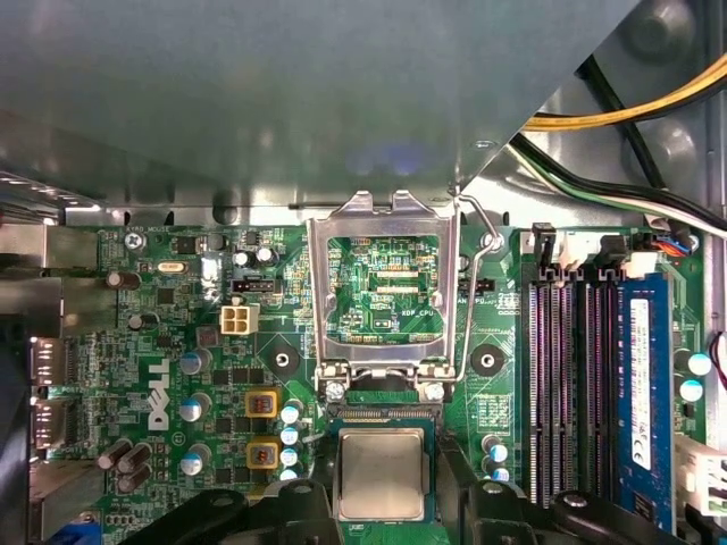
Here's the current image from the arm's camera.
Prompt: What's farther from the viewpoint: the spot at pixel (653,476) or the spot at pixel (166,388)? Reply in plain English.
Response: The spot at pixel (166,388) is the more distant one.

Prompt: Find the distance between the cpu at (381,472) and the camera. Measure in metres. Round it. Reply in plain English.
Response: Estimated at 0.16 m.

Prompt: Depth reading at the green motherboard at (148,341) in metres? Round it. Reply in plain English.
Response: 0.17 m or so.

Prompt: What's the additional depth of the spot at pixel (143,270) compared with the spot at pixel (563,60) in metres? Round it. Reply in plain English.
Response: Something like 0.11 m.

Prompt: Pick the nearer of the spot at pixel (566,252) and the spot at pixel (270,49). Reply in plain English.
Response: The spot at pixel (270,49), it seems.

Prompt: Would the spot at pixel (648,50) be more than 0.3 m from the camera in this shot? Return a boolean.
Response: false

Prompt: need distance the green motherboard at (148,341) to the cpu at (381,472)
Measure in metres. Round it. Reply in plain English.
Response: ~0.10 m

